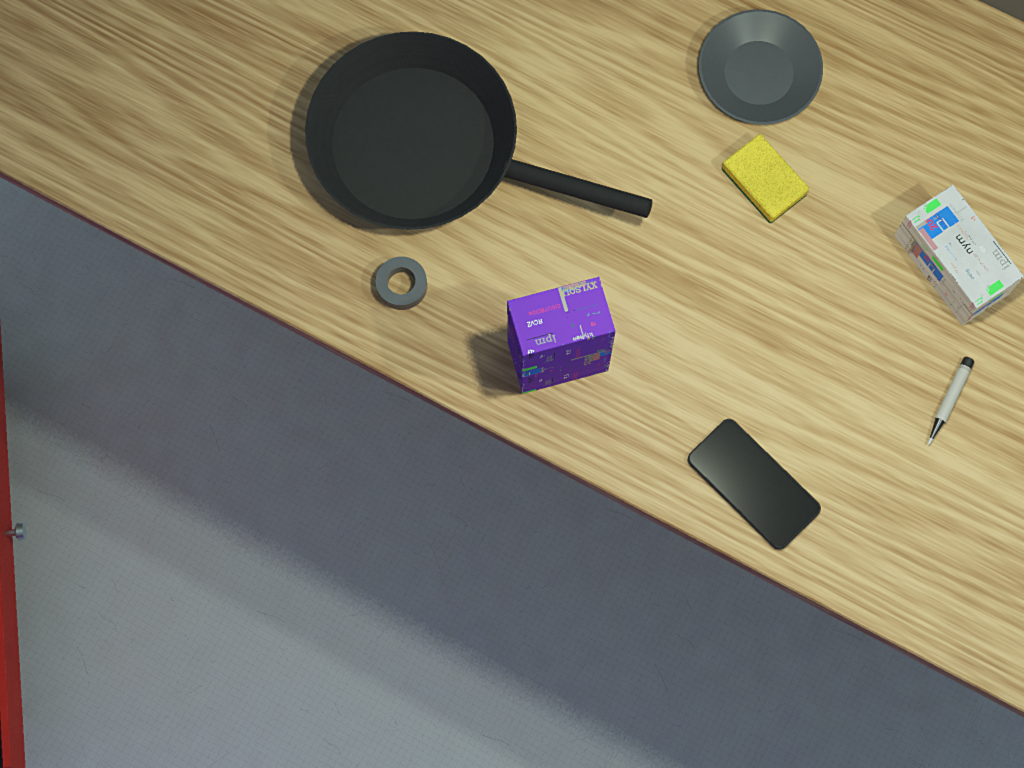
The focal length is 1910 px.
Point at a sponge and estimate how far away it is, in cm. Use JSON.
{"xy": [765, 178], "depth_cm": 216.1}
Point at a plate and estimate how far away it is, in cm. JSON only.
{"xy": [761, 66], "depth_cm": 221.6}
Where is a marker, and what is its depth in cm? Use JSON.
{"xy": [951, 395], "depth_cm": 210.8}
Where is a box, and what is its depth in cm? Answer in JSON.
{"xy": [560, 334], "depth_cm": 197.1}
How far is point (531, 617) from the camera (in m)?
2.942
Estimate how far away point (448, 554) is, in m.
2.966
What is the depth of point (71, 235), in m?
3.098
